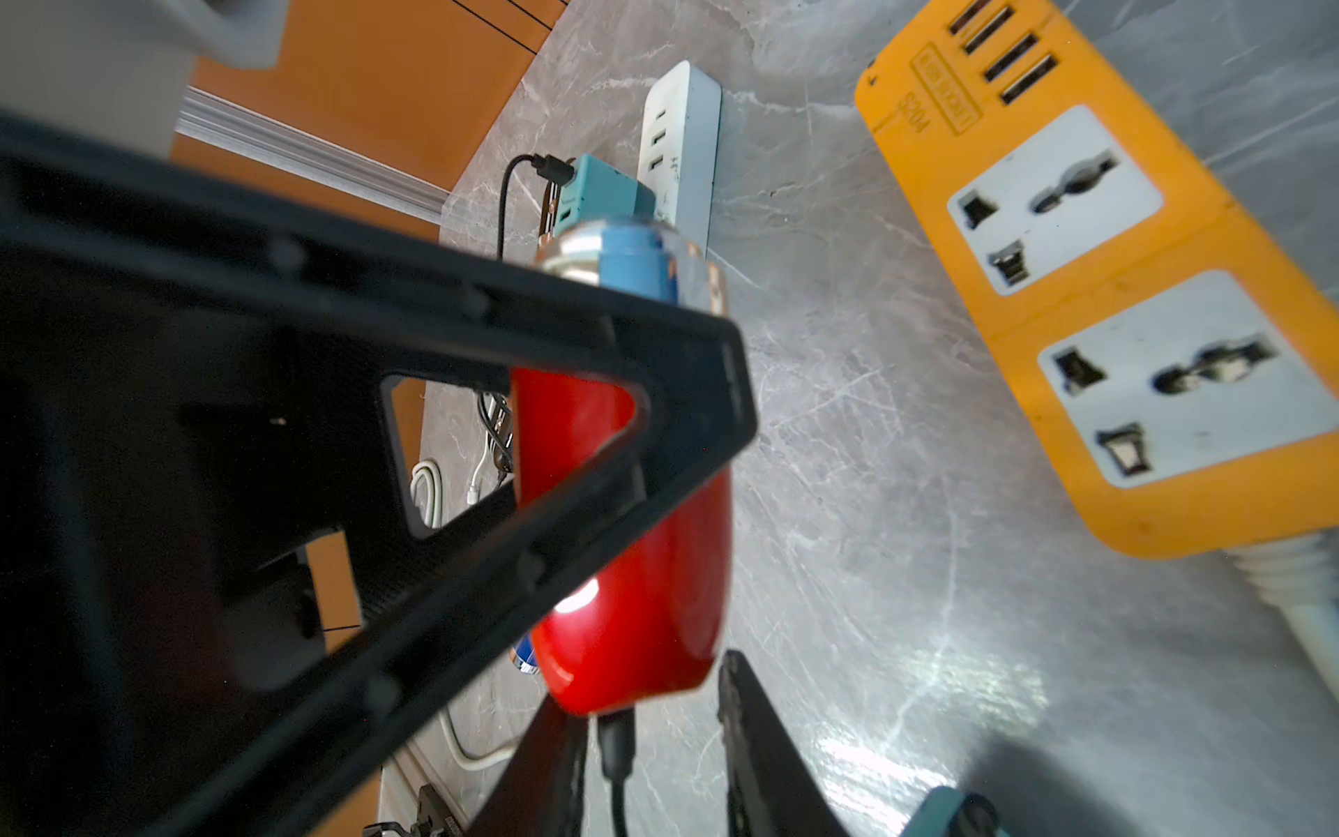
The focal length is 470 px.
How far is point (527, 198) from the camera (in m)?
0.478
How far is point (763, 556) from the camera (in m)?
0.208
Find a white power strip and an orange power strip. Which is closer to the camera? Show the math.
White power strip: at (681, 120), depth: about 25.1 cm
Orange power strip: at (1160, 333), depth: about 10.1 cm
Comparison: 10.1 < 25.1
Closer: orange power strip
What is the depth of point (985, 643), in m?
0.143
